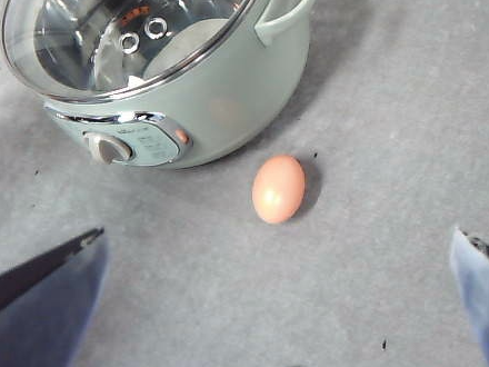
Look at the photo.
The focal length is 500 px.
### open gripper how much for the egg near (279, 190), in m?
0.045 m

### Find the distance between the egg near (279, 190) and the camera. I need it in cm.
39.8 cm

